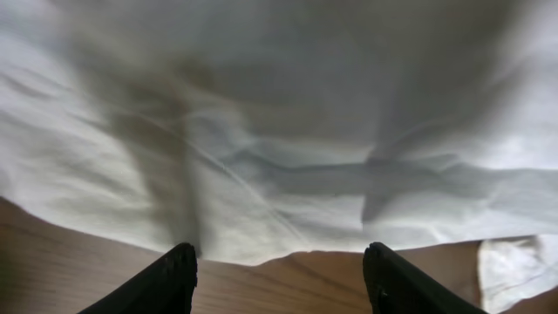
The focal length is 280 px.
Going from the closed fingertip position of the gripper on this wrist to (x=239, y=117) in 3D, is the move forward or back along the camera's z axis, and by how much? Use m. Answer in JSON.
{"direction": "forward", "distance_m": 0.031}

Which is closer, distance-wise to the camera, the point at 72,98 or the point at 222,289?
the point at 72,98

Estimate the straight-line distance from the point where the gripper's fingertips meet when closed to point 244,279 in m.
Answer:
0.109

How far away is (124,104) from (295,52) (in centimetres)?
7.4

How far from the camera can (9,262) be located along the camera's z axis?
0.152 metres

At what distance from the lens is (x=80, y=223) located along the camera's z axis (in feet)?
0.474

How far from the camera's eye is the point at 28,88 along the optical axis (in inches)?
4.32

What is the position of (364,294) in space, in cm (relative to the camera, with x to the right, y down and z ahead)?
(6.5, 10.7, 22.0)

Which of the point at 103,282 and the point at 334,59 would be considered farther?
the point at 103,282

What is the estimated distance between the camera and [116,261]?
6.45 inches

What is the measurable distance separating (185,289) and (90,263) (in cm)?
11.3

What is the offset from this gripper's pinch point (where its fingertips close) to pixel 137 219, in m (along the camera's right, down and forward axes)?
(-0.075, -0.001, 0.054)

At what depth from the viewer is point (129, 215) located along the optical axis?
0.148m

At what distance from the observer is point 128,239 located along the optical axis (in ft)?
0.506

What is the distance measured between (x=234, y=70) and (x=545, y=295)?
1.149ft

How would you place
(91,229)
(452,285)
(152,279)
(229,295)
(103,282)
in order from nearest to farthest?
(152,279), (91,229), (103,282), (229,295), (452,285)

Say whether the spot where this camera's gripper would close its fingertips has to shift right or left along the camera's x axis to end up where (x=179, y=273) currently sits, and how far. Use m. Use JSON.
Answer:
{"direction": "left", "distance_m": 0.028}

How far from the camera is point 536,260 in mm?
232

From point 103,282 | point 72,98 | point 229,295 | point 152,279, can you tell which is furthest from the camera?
point 229,295

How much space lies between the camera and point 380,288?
8.2 centimetres

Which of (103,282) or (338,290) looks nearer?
(103,282)

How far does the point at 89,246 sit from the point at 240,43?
138mm

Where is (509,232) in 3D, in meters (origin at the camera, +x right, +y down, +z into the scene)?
(0.168, 0.055, 0.206)

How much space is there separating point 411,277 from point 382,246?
19mm

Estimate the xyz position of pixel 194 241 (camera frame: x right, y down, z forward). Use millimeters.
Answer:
(-48, 47, 158)

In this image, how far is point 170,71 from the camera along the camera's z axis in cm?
11.2
